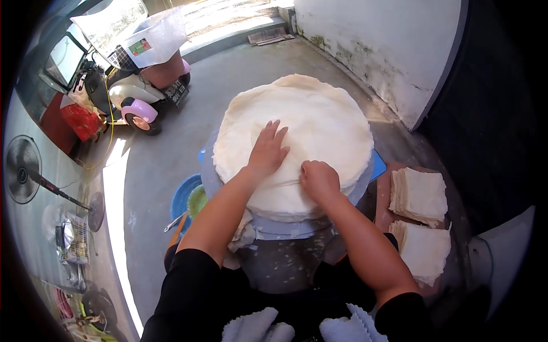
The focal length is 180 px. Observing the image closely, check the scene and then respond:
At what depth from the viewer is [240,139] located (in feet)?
1.86

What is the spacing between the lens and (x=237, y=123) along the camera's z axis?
23.30 inches

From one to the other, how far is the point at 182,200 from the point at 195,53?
185.4 cm

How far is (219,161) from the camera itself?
522mm

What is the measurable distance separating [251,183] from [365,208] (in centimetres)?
66.7

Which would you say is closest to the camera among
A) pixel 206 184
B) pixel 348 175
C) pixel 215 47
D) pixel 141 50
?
pixel 348 175

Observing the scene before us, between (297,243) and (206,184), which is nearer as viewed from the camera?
(206,184)

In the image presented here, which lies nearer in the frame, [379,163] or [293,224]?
[293,224]

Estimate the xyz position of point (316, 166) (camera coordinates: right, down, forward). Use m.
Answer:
(0.105, 0.012, 0.413)

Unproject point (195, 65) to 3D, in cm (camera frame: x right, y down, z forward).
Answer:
(-92.9, -115.5, 173.4)

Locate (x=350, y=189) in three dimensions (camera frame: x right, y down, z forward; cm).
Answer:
(22.1, 8.1, 46.7)

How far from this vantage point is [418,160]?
2.820 ft

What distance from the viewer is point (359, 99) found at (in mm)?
1172

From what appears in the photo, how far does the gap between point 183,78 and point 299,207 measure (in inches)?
61.96

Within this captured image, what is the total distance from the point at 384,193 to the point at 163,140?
1.51 metres

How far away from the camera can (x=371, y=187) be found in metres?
0.85

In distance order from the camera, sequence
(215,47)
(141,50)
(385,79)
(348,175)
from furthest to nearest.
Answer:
(215,47), (385,79), (141,50), (348,175)

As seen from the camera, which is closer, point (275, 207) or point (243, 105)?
point (275, 207)

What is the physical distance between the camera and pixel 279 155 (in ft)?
1.53

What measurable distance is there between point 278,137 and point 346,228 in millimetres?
299

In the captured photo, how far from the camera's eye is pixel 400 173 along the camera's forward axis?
580 millimetres

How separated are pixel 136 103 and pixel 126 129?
794 millimetres

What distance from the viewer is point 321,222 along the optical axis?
0.48 m
